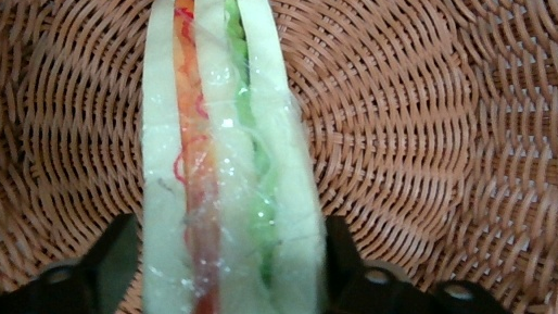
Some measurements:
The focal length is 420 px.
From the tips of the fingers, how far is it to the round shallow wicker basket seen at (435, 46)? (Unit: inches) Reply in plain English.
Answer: Measured from the fingertips, the round shallow wicker basket seen at (435, 46) is 4.8 inches away.
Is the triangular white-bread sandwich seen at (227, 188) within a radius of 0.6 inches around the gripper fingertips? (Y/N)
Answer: N
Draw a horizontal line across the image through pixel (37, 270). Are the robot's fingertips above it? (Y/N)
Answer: Y.
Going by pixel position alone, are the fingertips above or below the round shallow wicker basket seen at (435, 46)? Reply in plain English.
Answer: In the image, the fingertips are below the round shallow wicker basket seen at (435, 46).
